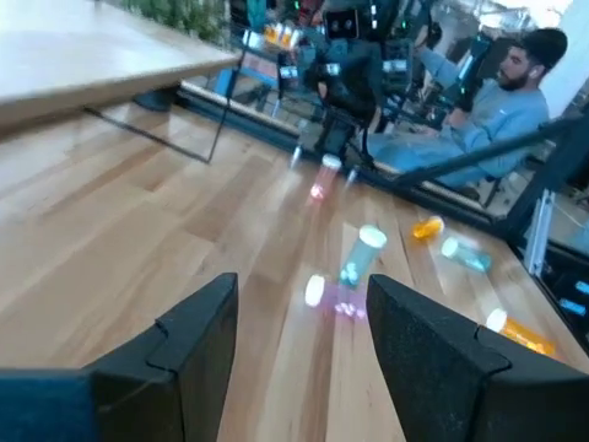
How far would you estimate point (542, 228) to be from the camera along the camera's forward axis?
684mm

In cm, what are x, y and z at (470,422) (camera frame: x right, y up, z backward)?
(2.9, -3.3, -6.5)

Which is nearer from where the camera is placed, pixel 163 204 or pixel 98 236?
pixel 98 236

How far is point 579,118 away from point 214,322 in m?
0.752

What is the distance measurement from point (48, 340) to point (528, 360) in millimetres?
260

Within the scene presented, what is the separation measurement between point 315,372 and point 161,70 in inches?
9.92

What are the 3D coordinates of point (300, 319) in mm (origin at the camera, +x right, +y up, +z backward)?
(4, -85, -343)

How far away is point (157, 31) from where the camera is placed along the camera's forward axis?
43.3 centimetres

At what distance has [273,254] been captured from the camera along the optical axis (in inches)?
16.24

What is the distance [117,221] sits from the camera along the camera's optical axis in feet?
1.184

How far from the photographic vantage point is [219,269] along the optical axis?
0.359 m

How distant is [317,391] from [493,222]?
58.7 centimetres

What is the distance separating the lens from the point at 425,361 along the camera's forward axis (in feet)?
0.257

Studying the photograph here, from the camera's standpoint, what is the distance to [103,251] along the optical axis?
12.66 inches

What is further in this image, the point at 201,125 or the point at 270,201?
the point at 201,125

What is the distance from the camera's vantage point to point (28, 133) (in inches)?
17.22
